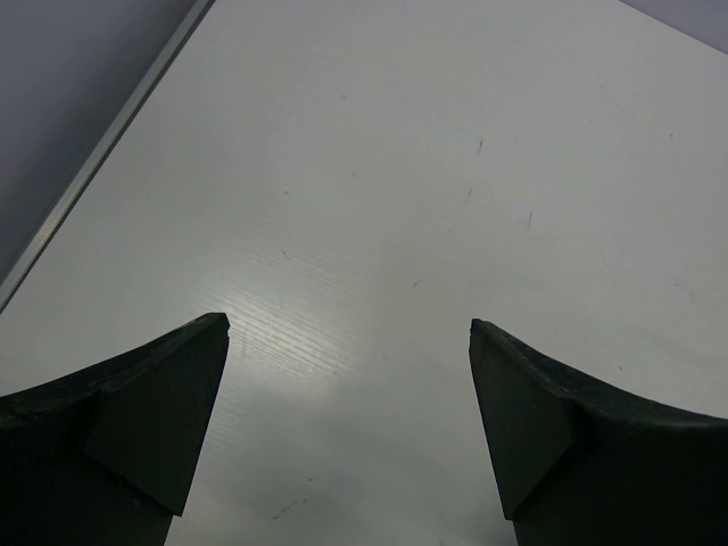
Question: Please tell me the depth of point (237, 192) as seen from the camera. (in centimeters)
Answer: 39 centimeters

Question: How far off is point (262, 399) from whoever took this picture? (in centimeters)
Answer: 35 centimeters

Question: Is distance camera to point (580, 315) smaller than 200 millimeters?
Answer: no

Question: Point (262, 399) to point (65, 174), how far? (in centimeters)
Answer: 28 centimeters

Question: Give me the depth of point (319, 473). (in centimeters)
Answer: 35 centimeters

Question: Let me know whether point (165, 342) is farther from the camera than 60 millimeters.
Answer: yes

